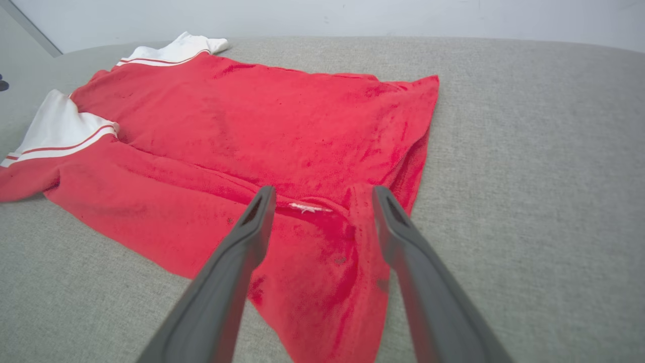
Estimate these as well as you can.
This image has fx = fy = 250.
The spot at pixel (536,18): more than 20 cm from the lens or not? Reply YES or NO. YES
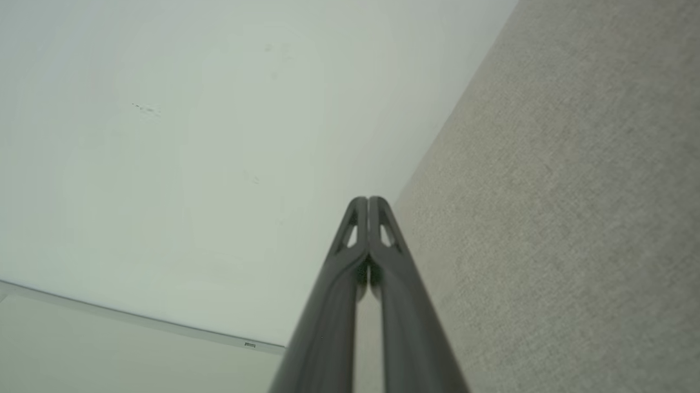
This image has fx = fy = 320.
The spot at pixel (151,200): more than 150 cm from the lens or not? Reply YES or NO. NO
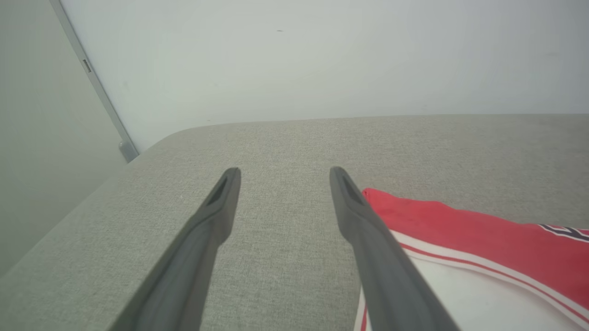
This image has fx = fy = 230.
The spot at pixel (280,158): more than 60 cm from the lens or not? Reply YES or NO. NO
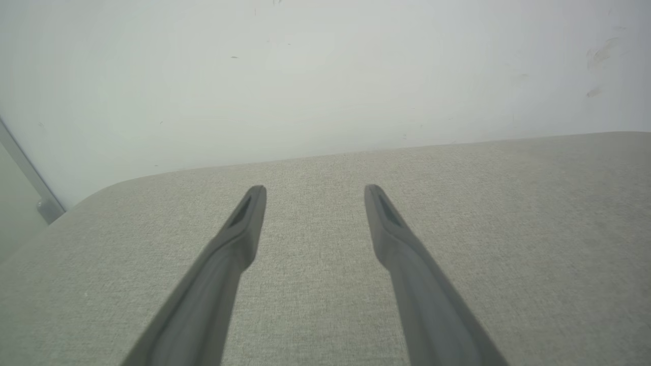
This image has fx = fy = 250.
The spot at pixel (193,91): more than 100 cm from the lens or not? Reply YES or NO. NO
